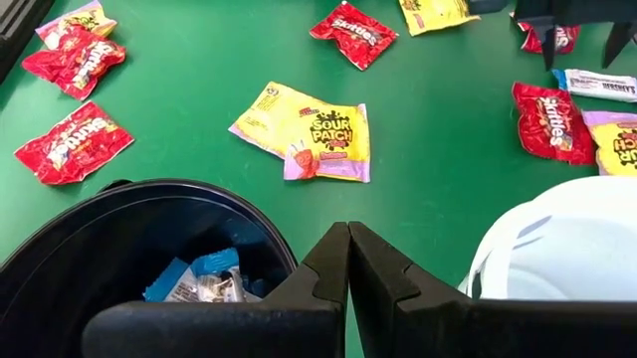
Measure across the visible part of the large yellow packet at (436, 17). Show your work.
Actual size ≈ 8.9 cm
Edges: (406, 17), (479, 17)
Size in the image = 479 - 406 = 73 px
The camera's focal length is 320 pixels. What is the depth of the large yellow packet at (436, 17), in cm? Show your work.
Distance from the camera = focal length * actual size / size in the image = 320 * 8.9 / 73 = 39.0 cm
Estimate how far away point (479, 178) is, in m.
0.295
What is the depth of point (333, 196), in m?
0.287
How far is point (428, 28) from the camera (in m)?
0.382
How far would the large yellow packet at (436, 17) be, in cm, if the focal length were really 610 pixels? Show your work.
Distance from the camera = focal length * actual size / size in the image = 610 * 8.9 / 73 = 74.4 cm
